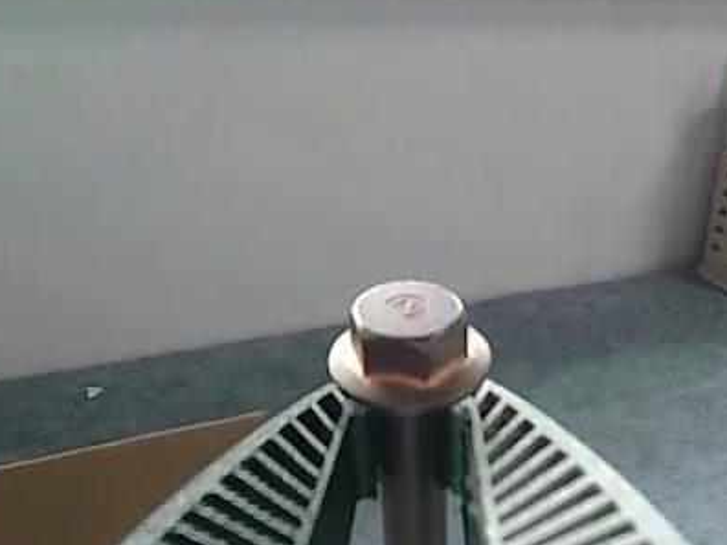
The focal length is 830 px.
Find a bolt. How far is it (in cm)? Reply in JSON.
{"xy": [408, 325], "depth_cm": 11.7}
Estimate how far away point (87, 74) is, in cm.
44.4
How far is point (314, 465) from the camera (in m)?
0.109
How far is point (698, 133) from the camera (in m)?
0.667
